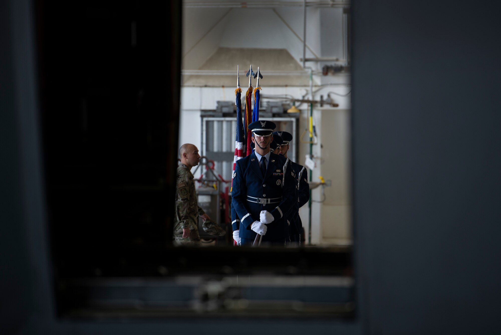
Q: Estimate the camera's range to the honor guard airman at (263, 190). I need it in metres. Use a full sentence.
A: The range from the camera to the honor guard airman at (263, 190) is 4.04m.
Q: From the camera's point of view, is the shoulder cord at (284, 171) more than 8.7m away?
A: No.
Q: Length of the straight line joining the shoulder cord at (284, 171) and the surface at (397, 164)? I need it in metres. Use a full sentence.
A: The vector from the shoulder cord at (284, 171) to the surface at (397, 164) has a length of 1.98m.
